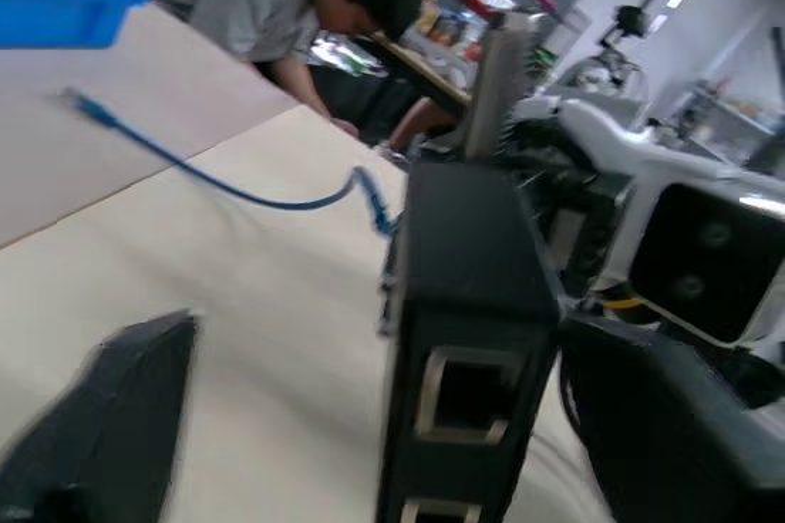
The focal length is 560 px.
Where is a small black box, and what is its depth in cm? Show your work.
Position in the image: (465, 286)
Opposite edges: (393, 368), (546, 379)
Apparent span = √((546 - 393)² + (379 - 368)²) = 153 px
Real span ≈ 2.4 cm
Depth = focal length · real span / apparent span = 560 · 2.4 / 153 = 8.8 cm
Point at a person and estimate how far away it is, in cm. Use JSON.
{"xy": [287, 0], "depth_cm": 112.8}
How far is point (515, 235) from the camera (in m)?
0.103
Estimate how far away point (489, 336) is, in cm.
8.5
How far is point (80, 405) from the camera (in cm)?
6.8
